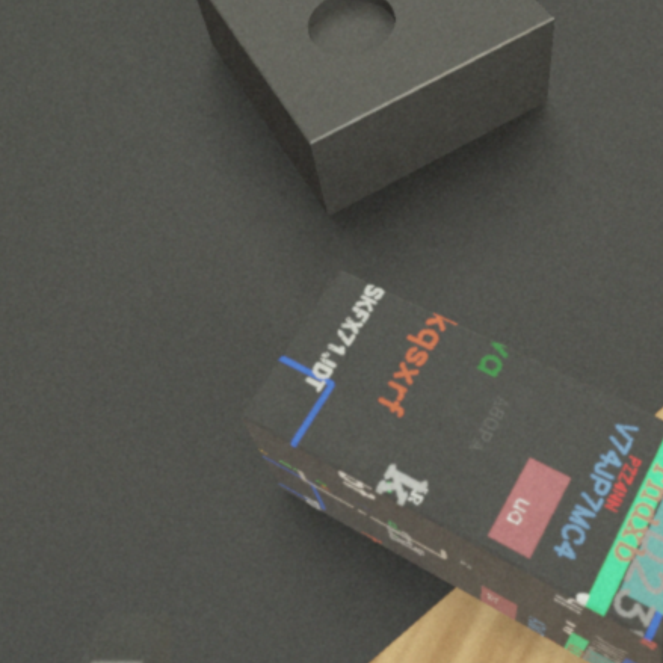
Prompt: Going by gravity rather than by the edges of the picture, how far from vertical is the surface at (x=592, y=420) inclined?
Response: 90°

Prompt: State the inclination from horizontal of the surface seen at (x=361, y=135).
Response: 90°

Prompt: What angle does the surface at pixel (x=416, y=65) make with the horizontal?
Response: 0°

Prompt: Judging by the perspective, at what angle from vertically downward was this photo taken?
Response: 29°

